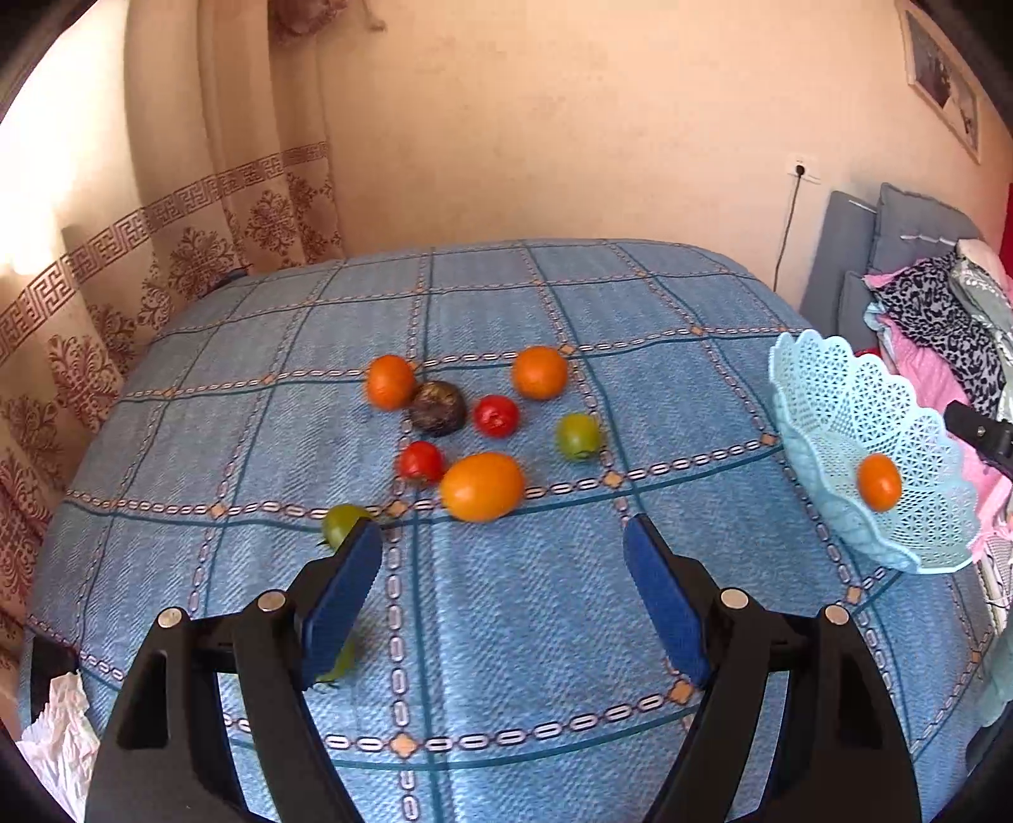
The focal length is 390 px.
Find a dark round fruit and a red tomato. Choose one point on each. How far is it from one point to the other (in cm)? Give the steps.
Dark round fruit: at (437, 409), depth ≈ 24.2 cm
Red tomato: at (497, 415), depth ≈ 23.7 cm
Offset in the image plane ≈ 3.8 cm
Depth offset = 24.2 − 23.7 = 0.5 cm
Straight-line distance = √(offset in the image plane² + depth offset²) = √(3.8² + 0.5²) = 3.8 cm
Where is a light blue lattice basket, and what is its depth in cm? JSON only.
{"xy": [831, 424], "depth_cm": 23.1}
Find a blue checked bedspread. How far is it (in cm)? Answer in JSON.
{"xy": [515, 687], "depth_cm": 14.3}
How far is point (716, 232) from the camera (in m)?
1.05
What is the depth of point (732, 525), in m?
0.19
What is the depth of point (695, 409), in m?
0.26
